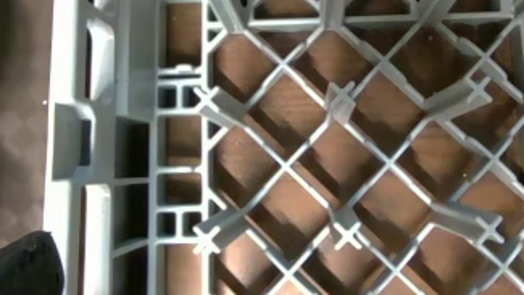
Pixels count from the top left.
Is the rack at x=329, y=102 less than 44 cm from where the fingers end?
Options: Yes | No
Yes
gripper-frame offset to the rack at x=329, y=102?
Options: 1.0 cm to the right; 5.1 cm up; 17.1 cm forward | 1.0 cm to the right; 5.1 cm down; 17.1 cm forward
1.0 cm to the right; 5.1 cm down; 17.1 cm forward
